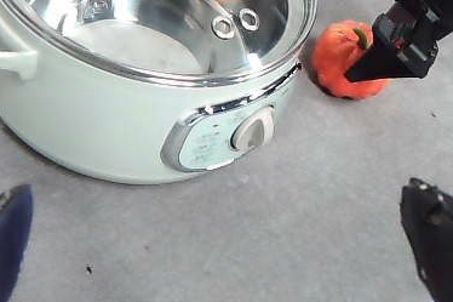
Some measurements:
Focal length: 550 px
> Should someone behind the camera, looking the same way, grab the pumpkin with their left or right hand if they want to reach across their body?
left
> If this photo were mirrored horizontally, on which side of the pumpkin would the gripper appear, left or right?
right
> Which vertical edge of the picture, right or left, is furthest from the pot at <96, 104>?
right
